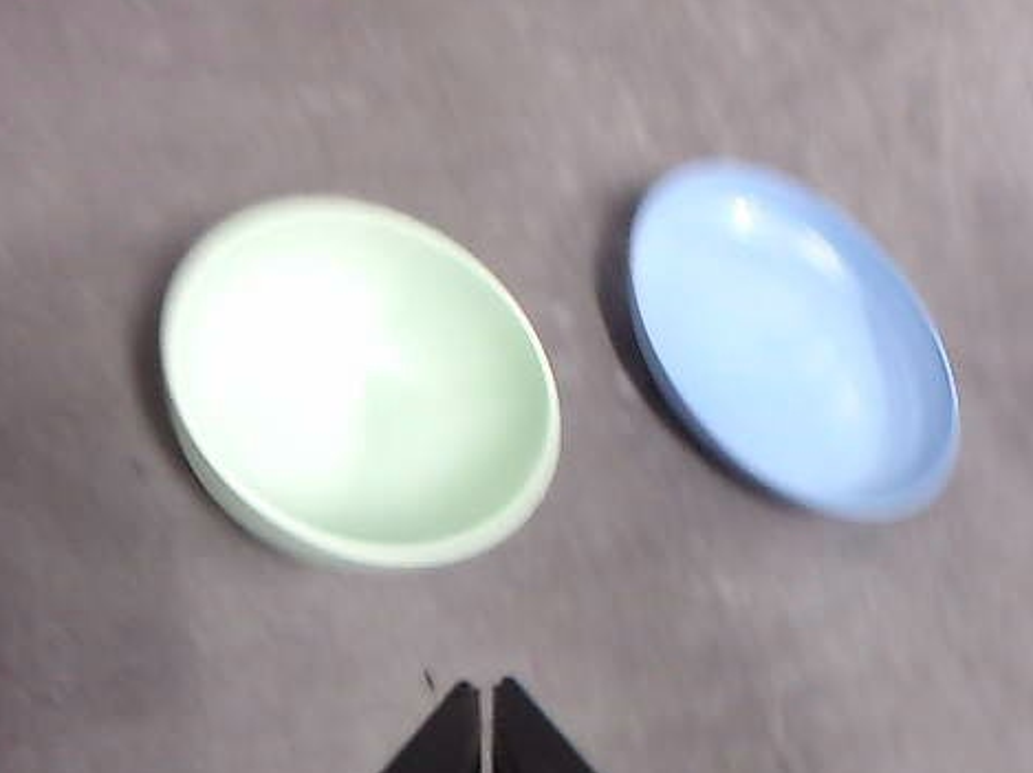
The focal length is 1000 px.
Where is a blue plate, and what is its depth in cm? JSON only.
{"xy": [787, 338], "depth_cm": 51.9}
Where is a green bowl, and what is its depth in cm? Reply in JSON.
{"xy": [366, 404], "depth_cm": 37.6}
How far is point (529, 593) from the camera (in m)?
0.39
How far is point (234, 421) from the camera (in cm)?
34.6
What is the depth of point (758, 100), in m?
0.62
